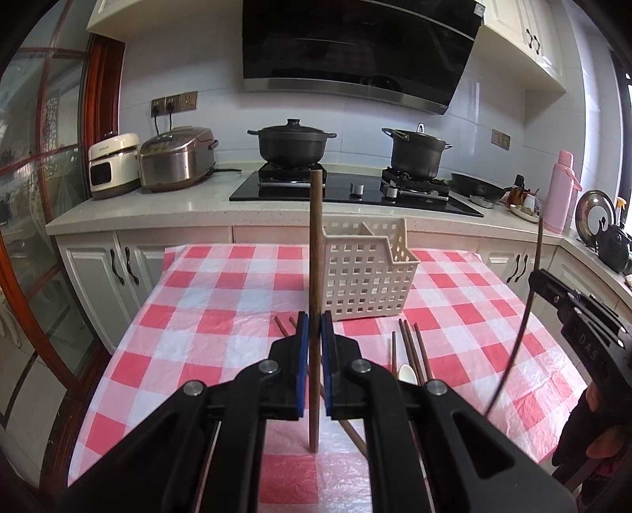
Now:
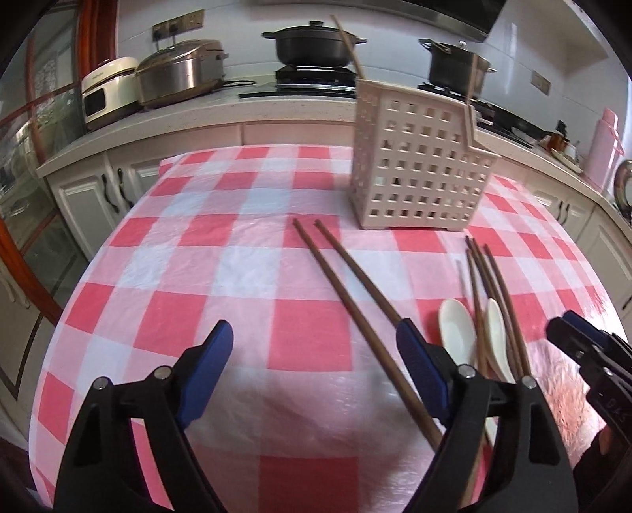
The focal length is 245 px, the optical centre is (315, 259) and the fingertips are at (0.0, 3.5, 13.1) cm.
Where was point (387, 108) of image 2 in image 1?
[330, 250]
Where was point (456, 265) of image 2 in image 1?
[386, 342]
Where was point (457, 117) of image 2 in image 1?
[381, 245]
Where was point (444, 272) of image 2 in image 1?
[377, 347]
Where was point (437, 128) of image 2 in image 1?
[367, 255]
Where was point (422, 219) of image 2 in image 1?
[363, 312]
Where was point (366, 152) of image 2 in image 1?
[320, 273]
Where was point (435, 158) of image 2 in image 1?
[367, 274]
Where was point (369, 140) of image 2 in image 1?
[321, 267]
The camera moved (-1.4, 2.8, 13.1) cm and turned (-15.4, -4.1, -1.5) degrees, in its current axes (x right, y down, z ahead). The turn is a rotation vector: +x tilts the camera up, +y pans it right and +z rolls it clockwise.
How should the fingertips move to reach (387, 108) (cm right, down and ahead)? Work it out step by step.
Same point in image 1: (330, 250)
Lens distortion: too large to triangulate
Depth ≈ 16.0 cm
Right of the camera ≈ 5.7 cm
Down from the camera ≈ -11.9 cm
From the fingertips = (right, down, depth) - fingertips = (5.7, -11.9, 16.0) - (0.0, 3.5, 13.1) = (5.7, -15.4, 2.9) cm
Would closing now pinch that exact spot? no
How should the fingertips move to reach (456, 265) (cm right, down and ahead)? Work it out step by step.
Same point in image 1: (386, 342)
Lens distortion: too large to triangulate
Depth ≈ 22.0 cm
Right of the camera ≈ 14.4 cm
Down from the camera ≈ 0.6 cm
From the fingertips = (right, down, depth) - fingertips = (14.4, 0.6, 22.0) - (0.0, 3.5, 13.1) = (14.4, -2.9, 8.9) cm
Would closing now pinch that exact spot? no
